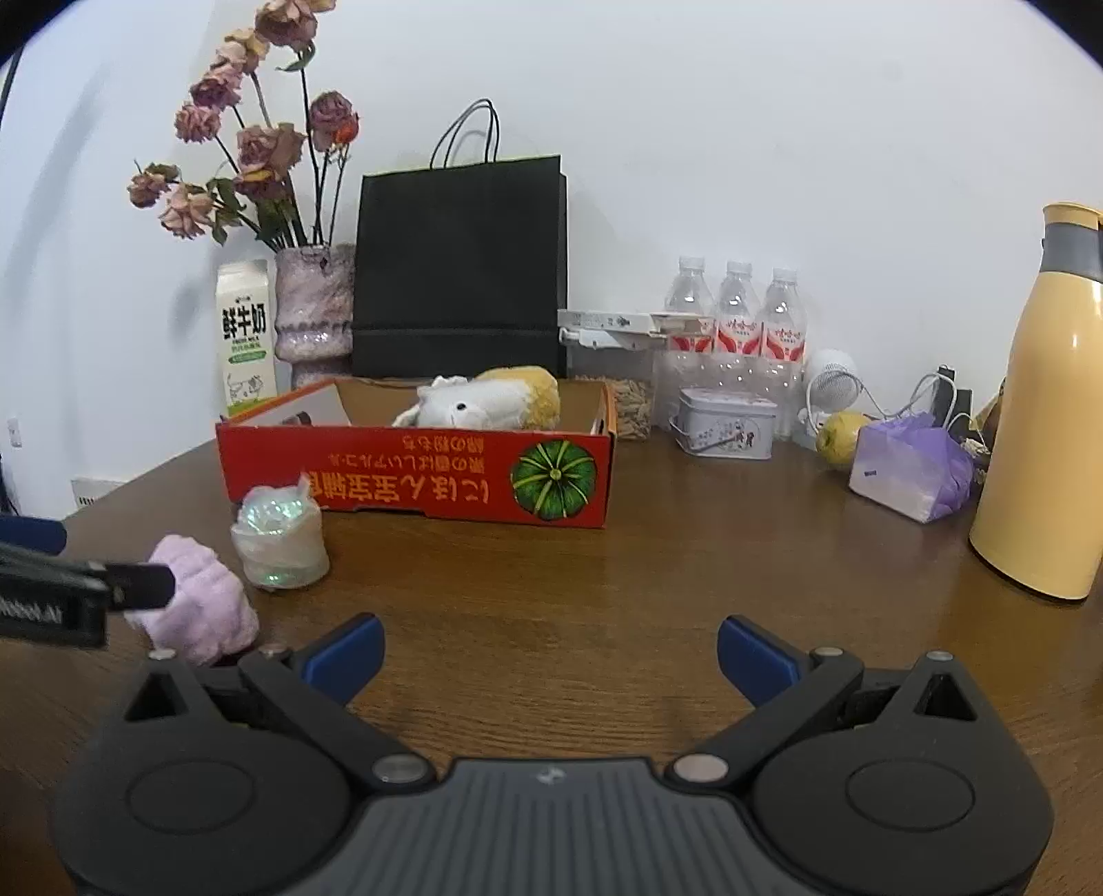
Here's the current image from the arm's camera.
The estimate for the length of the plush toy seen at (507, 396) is 11.1 cm.
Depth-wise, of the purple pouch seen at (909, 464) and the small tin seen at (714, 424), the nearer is the purple pouch.
